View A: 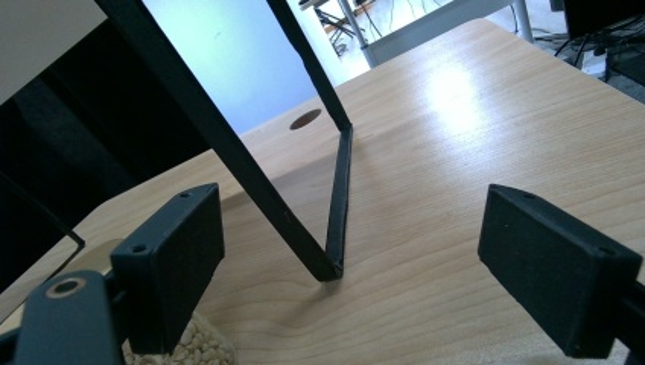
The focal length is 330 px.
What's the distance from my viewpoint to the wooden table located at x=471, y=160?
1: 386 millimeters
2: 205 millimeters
2
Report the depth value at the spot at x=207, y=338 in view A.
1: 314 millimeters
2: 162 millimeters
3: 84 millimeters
2
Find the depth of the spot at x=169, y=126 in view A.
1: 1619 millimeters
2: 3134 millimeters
1
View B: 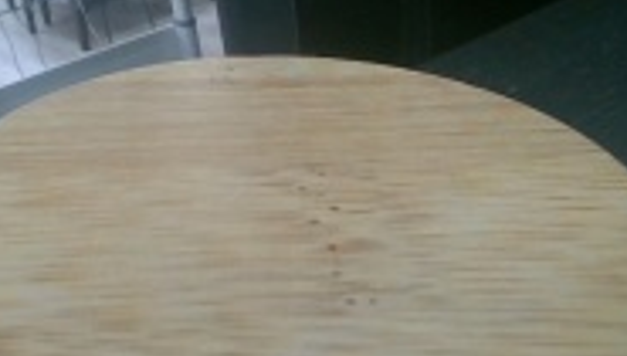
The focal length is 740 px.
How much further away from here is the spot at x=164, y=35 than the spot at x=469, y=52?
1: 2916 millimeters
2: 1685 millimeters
2
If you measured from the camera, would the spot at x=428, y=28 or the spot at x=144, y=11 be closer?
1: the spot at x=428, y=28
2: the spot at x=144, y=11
1
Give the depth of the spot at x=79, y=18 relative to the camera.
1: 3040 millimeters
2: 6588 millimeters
1
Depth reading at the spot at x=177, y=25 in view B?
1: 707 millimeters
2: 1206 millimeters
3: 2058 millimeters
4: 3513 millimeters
3
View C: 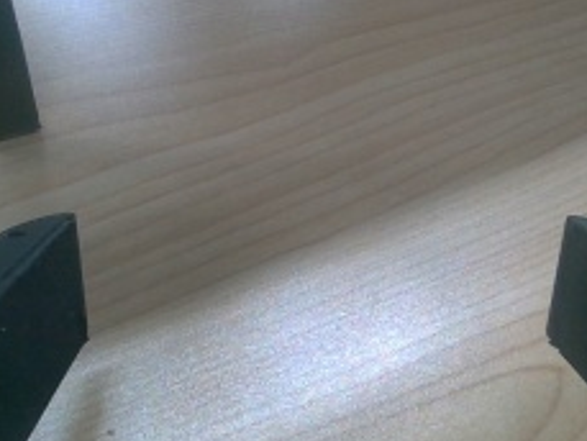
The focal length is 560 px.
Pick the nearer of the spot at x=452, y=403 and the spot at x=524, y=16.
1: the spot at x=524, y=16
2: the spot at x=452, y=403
2
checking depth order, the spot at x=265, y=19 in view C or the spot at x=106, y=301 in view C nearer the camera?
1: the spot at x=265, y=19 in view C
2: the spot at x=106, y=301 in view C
2
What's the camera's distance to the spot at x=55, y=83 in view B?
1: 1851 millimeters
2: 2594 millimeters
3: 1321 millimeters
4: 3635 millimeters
1
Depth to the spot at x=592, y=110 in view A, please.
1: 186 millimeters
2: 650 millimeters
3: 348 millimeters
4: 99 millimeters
1
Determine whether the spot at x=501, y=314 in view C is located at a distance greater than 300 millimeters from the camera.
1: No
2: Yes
1
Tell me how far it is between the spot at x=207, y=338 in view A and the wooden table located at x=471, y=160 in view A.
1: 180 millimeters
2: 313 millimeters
1
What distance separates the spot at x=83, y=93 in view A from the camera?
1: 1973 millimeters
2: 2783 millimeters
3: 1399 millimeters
3
